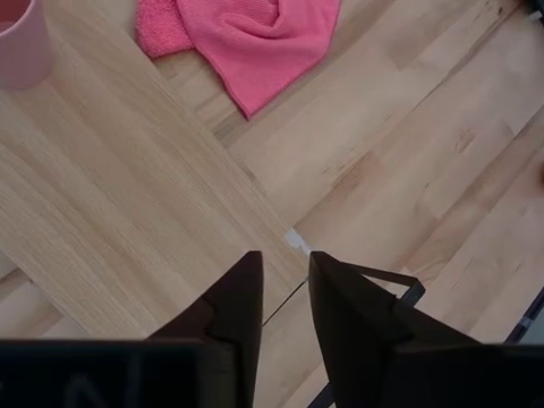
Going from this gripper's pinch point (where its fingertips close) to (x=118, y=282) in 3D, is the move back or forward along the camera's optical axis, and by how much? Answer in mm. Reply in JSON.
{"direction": "forward", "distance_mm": 197}

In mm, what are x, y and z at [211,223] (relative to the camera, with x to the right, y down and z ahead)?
(-57, 18, 338)

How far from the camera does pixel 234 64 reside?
390 millimetres

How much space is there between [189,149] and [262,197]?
8.3 centimetres

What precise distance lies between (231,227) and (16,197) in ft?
0.592

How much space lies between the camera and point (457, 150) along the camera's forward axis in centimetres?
51.3

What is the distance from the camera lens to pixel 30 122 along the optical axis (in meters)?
0.288

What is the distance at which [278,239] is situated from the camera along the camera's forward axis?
1.188ft

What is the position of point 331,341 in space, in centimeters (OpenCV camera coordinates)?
(1.4, 3.2, 8.5)

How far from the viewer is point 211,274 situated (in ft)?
1.103

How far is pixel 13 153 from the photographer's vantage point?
28.3cm

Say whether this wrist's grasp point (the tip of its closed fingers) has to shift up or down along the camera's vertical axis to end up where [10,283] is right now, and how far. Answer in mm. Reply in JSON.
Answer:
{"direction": "down", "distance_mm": 51}

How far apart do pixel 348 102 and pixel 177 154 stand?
9.09 inches

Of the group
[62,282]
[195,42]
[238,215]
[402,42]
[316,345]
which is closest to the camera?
[62,282]

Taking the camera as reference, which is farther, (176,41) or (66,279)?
(176,41)

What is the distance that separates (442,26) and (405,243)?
11.93 inches

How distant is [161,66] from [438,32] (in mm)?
378

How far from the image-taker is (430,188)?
49.3cm

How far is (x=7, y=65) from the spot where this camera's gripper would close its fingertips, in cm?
24.0

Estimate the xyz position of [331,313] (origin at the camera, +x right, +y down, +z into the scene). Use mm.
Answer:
(13, 25, 84)

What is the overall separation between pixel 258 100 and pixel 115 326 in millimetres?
269

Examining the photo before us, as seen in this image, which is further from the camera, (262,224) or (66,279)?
(262,224)

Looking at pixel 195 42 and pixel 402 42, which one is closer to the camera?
pixel 195 42

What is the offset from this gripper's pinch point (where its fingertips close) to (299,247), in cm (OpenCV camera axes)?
(2.3, 2.4, 26.0)

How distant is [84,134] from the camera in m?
0.302

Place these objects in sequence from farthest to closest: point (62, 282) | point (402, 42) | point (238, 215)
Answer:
point (402, 42) → point (238, 215) → point (62, 282)

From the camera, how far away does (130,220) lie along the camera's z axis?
0.313 m
